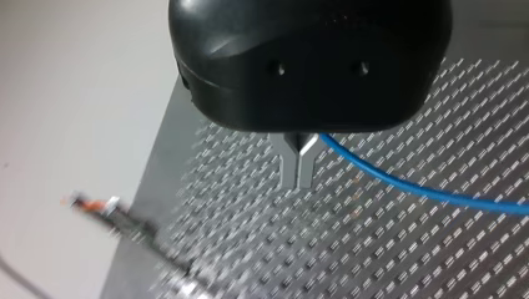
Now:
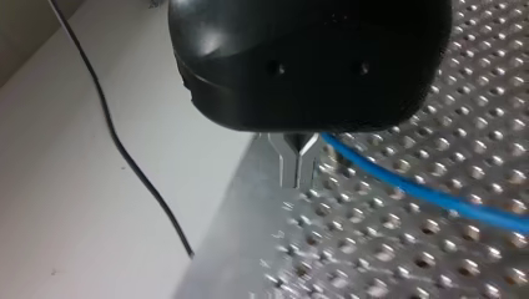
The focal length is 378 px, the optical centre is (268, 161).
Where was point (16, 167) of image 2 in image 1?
out of view
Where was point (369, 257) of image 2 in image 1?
out of view
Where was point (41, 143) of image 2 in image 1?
out of view
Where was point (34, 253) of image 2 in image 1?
out of view
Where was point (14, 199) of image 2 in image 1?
out of view
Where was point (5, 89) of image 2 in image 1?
out of view
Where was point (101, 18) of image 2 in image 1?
out of view
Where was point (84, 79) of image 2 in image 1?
out of view
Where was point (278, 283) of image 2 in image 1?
out of view
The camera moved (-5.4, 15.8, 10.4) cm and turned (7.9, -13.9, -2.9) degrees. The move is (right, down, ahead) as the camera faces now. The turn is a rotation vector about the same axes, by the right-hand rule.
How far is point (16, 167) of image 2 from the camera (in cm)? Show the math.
Same point in image 1: out of view, so can't triangulate
Estimated depth ≈ 146.9 cm
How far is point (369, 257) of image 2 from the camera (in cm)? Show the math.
Same point in image 1: out of view, so can't triangulate
Estimated depth ≈ 20.6 cm
